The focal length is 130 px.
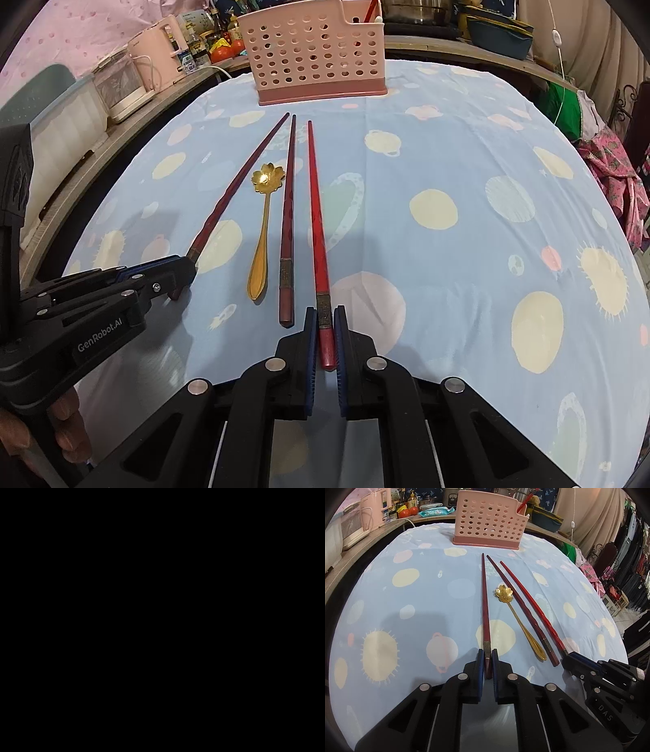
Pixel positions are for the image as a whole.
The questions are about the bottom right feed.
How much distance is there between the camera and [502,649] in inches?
5.36

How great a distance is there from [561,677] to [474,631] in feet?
0.41

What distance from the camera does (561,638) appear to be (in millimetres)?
160

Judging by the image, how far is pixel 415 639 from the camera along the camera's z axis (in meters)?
0.12

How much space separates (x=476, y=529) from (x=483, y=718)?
1.126 feet

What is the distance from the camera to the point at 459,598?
166mm

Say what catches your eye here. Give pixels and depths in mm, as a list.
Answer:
- pink perforated basket [489,518]: 222 mm
- gold flower spoon [516,618]: 165 mm

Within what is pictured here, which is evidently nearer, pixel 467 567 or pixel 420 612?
pixel 420 612

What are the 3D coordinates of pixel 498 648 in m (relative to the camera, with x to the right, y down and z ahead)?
(0.011, 0.032, 0.136)

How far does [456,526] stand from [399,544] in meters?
0.18

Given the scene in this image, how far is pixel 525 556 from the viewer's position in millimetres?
284

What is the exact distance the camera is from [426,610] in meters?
0.15

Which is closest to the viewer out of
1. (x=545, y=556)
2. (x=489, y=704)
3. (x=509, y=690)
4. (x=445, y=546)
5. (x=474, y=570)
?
(x=509, y=690)

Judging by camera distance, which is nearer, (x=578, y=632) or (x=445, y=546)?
(x=578, y=632)

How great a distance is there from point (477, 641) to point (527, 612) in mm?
84

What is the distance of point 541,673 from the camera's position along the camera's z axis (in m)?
0.13

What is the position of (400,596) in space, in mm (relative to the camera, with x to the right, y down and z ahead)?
(-129, -34, 150)

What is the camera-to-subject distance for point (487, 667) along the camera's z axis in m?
0.12
